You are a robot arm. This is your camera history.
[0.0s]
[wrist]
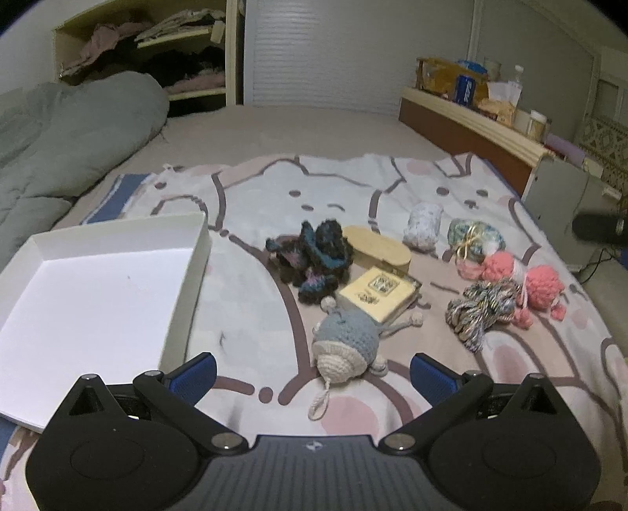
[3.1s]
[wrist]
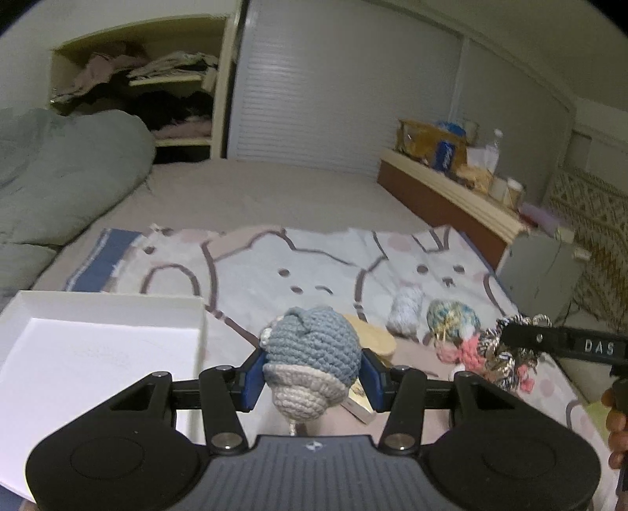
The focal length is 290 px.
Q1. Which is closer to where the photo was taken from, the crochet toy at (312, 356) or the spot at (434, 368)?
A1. The crochet toy at (312, 356) is nearer.

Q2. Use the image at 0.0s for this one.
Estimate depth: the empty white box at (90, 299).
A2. About 26.5 cm.

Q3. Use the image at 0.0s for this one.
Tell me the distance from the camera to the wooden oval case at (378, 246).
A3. About 32.8 cm from the camera.

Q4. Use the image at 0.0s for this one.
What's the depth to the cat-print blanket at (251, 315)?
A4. Close to 27.6 cm.

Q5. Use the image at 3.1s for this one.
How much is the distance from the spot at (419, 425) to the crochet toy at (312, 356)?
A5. Somewhere around 6.7 cm.

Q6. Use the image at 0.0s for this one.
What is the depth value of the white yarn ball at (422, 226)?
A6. It's 34.3 cm away.

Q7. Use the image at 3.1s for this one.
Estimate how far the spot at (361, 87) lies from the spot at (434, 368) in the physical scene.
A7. About 105.5 cm.

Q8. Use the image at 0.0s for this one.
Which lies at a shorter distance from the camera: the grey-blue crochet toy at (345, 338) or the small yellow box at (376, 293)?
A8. Going with the grey-blue crochet toy.

